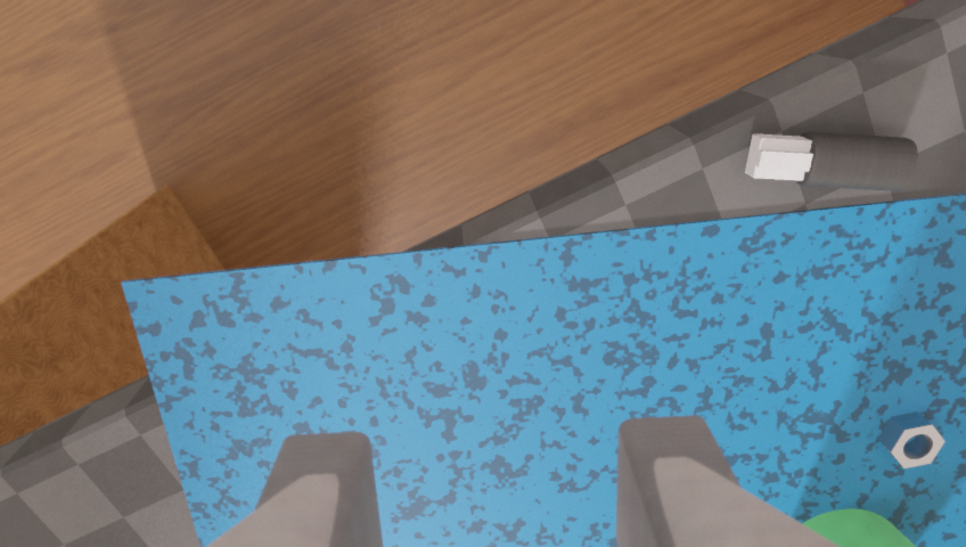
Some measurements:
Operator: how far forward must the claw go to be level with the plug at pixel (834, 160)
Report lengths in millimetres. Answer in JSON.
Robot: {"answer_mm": 131}
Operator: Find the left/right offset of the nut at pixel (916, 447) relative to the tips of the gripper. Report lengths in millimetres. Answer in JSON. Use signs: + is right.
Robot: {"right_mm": 152}
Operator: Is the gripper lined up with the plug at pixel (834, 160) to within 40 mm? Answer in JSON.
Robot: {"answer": false}
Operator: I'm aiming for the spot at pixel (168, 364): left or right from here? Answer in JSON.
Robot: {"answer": "left"}
